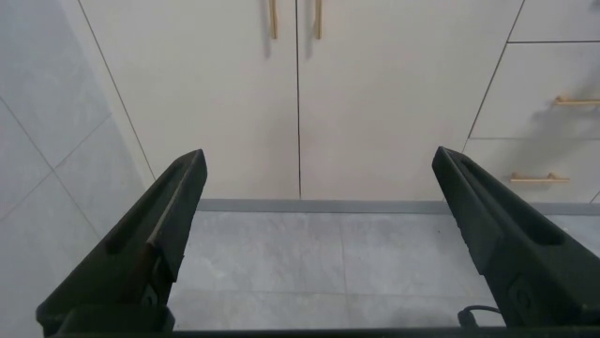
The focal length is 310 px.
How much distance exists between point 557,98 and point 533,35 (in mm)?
188

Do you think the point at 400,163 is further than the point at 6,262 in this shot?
Yes

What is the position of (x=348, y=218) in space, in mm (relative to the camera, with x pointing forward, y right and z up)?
(988, 154, -149)

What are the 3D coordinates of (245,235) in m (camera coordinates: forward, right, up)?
(0.944, -0.172, -0.195)

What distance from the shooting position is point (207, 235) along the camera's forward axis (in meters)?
0.945

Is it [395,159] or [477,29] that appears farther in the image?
[395,159]

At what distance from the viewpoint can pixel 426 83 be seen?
67.3cm

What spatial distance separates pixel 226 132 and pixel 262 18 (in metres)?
0.286

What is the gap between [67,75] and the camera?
22.47 inches

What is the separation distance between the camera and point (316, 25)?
59.1 centimetres

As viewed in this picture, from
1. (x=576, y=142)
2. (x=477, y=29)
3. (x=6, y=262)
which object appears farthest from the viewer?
(x=576, y=142)

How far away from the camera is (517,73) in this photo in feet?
2.158

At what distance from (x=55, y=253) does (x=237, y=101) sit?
1.515ft

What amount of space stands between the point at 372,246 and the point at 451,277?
22.9 cm

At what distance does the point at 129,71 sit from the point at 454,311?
3.186ft

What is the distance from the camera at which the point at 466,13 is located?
579 mm

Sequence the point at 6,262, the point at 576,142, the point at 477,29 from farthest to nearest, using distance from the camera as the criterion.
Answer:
the point at 576,142
the point at 477,29
the point at 6,262

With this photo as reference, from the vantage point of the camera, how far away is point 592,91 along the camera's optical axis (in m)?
0.690

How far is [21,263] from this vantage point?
1.577ft

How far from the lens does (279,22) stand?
1.942 ft

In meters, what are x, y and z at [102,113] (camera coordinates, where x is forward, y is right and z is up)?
(0.675, -0.444, 0.132)

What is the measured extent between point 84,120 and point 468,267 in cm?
103.3

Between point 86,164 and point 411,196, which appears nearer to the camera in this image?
point 86,164
